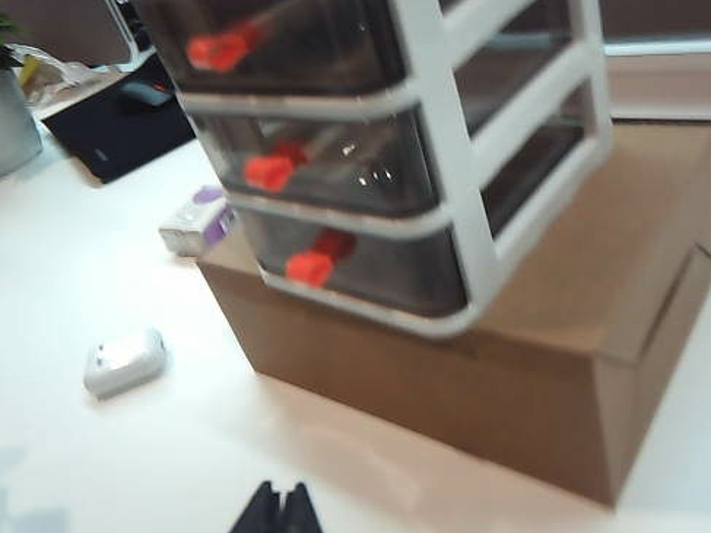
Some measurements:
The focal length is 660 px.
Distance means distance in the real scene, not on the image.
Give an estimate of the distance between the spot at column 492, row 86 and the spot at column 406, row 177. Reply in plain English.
Roughly 7 cm.
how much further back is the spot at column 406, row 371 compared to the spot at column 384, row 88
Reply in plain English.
10 cm more distance.
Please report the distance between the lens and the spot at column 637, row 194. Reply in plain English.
The depth is 31 cm.
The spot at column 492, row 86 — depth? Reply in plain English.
28 cm from the camera.
